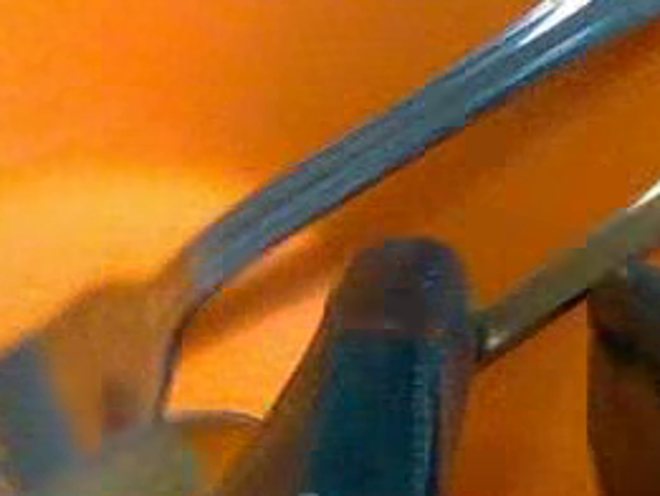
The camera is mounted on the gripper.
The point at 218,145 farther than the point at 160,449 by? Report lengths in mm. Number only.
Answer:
26
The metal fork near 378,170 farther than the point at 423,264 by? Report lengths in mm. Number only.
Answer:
40
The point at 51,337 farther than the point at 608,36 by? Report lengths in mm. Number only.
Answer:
42
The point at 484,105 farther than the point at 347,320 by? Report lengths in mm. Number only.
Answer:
44
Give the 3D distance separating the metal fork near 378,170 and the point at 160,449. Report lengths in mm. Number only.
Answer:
45
